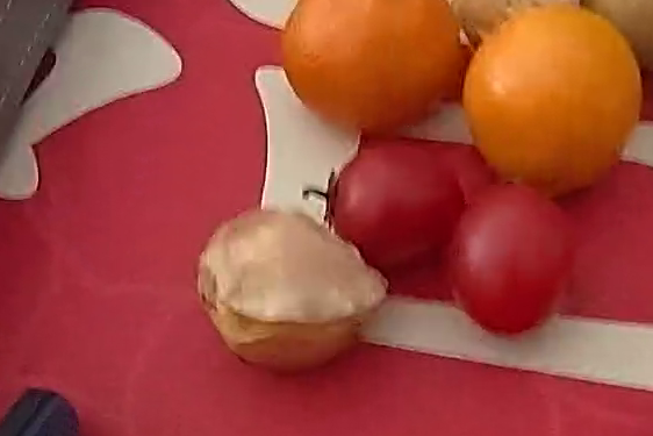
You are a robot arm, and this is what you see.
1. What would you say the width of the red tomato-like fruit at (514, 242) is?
Approx. 20 mm
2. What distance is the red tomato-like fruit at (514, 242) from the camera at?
Approx. 111 mm
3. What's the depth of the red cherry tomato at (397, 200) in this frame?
Approx. 119 mm
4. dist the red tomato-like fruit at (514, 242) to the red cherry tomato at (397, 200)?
Approx. 21 mm
